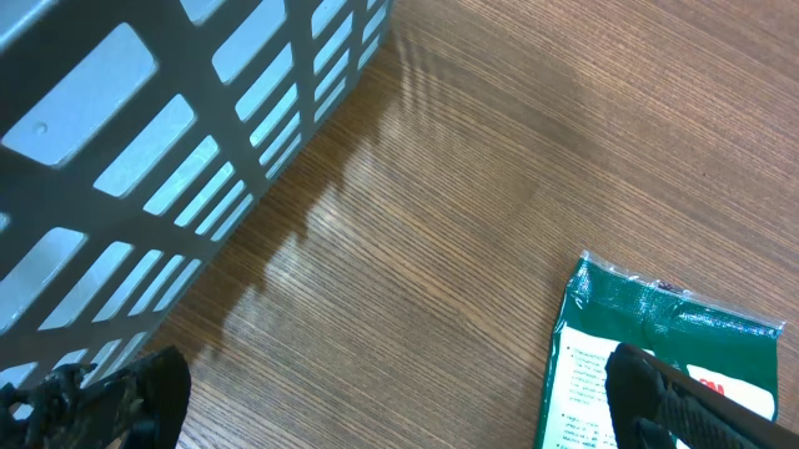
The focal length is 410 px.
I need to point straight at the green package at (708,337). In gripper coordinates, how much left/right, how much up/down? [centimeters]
right 18.4 cm, then down 9.3 cm

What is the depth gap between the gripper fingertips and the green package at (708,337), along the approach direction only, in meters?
0.115 m

